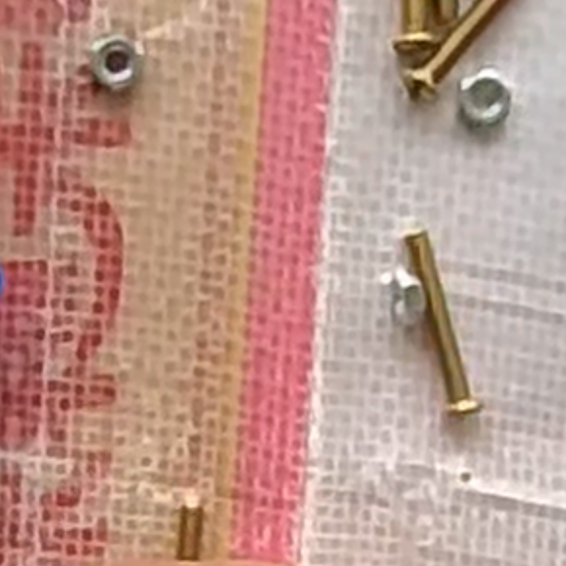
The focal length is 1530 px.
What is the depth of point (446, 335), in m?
0.209
